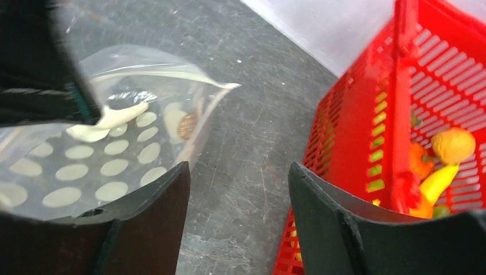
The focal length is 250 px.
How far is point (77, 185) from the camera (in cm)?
30.9
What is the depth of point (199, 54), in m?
0.46
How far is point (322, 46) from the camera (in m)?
0.56
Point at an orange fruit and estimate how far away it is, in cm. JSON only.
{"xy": [453, 141], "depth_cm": 41.7}
